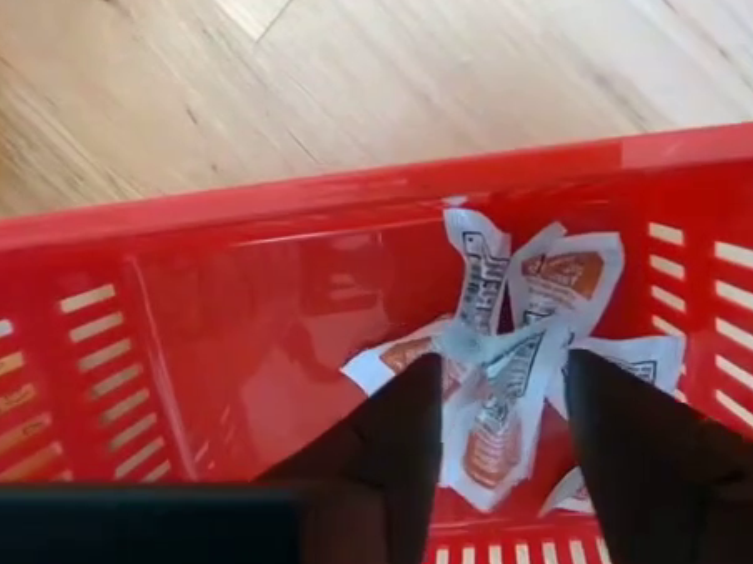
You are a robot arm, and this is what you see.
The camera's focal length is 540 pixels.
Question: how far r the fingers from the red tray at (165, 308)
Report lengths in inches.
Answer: 3.5

